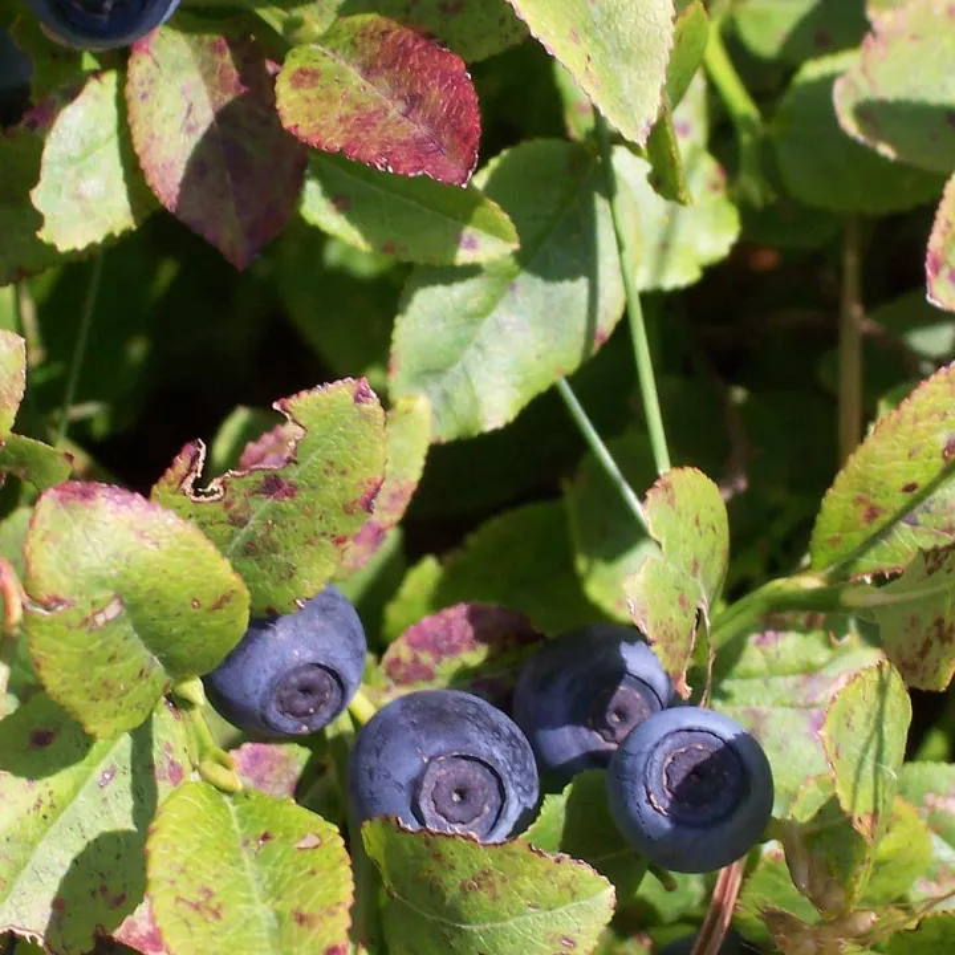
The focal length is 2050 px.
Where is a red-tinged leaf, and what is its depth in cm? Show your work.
Pixel: (214, 138)
Edges: (163, 27), (259, 247)
Apparent span = √((259 - 163)² + (247 - 27)²) = 240 px
Actual span ≈ 1.1 cm
Depth = focal length · actual span / apparent span = 2050 · 1.1 / 240 = 9.4 cm
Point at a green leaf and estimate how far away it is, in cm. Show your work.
Pixel: (515, 296)
Edges: (435, 439), (594, 158)
Apparent span = √((594 - 435)² + (439 - 158)²) = 323 px
Actual span ≈ 1.6 cm
Depth = focal length · actual span / apparent span = 2050 · 1.6 / 323 = 10.2 cm
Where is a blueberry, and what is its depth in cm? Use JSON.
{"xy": [445, 765], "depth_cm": 8.5}
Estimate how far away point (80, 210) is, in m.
0.092
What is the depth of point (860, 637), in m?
0.101
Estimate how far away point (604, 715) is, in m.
0.090
